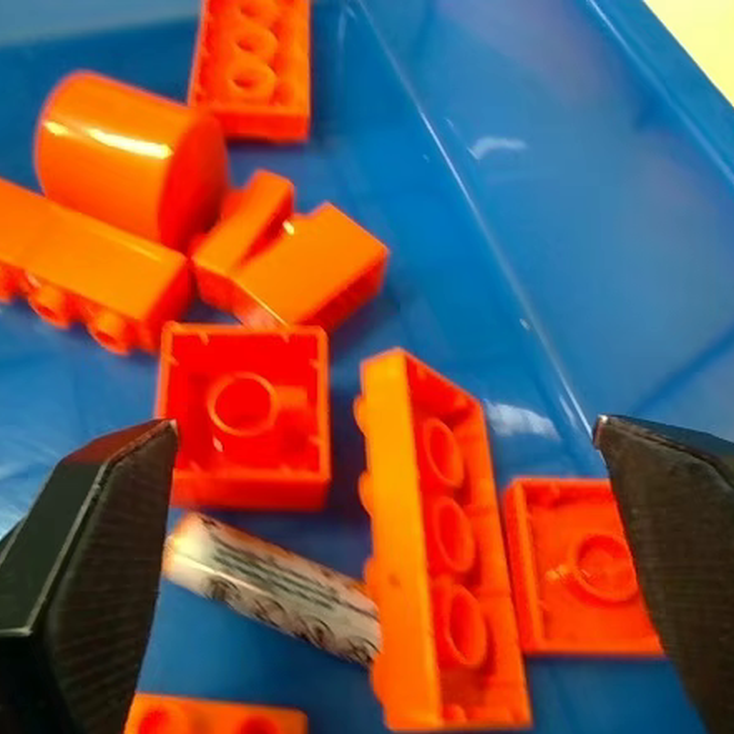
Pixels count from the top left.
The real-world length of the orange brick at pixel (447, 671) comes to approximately 6.4 centimetres.
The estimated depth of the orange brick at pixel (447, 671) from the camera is 10.2 centimetres.
